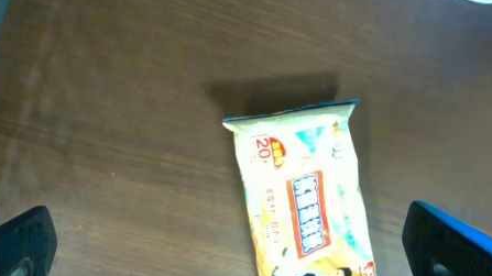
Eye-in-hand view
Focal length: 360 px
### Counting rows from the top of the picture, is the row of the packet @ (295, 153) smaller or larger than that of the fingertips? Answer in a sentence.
The row number is smaller for the packet @ (295, 153).

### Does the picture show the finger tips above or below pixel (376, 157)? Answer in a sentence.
In the picture, the finger tips are below pixel (376, 157).

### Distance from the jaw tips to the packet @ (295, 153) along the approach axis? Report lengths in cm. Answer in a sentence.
The approach-axis offset between the TCP and the packet @ (295, 153) is 21.9 centimetres.

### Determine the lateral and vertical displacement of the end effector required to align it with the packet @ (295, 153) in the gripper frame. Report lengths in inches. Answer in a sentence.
The alignment correction needed for the packet @ (295, 153) in the gripper's frame is 2.4 inches right and 5.1 inches down.

